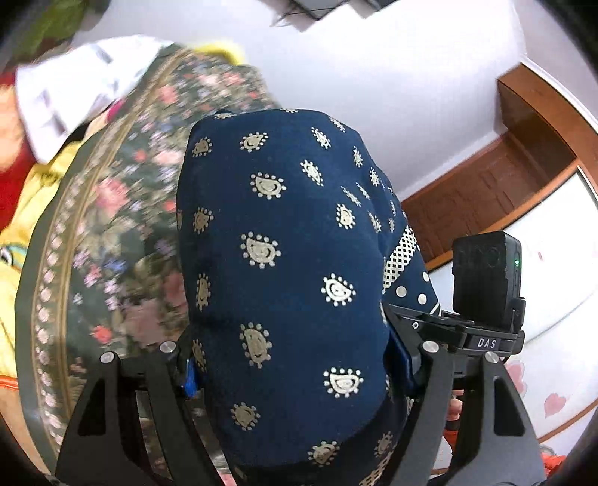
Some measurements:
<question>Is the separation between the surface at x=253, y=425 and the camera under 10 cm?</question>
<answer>Yes</answer>
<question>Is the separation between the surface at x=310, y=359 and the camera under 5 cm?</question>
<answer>No</answer>
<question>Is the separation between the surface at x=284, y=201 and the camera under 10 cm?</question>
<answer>Yes</answer>
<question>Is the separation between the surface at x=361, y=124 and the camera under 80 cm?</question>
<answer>No</answer>
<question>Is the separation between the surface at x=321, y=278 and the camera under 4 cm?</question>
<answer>No</answer>
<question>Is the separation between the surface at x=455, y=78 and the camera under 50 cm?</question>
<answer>No</answer>
